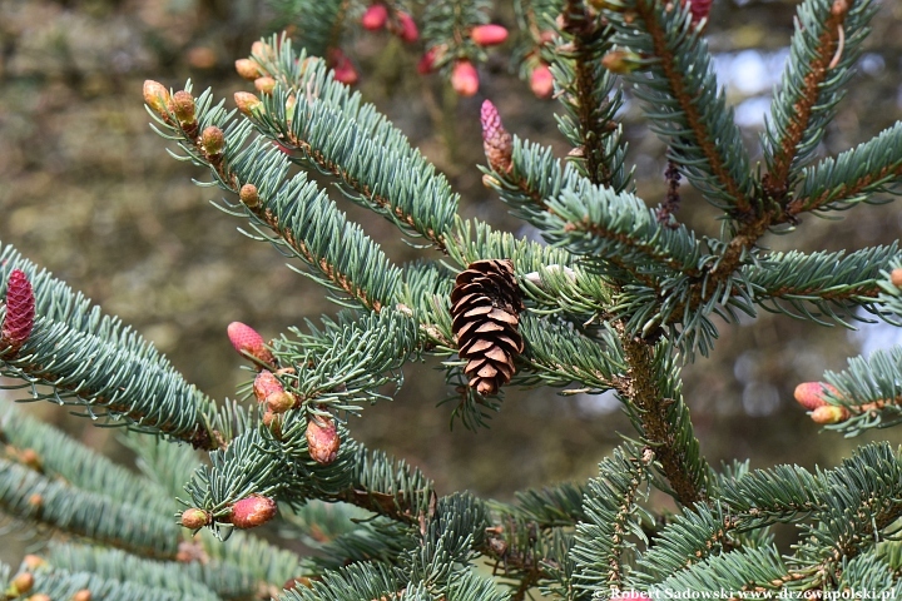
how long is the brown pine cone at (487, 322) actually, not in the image 1.7 in
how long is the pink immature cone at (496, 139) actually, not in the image 0.8 in
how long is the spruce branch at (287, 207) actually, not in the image 3.9 in
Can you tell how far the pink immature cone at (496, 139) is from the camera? 13.1 in
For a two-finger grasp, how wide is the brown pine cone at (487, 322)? 0.8 in
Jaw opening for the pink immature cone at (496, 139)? 0.3 in
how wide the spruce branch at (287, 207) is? 1.0 in
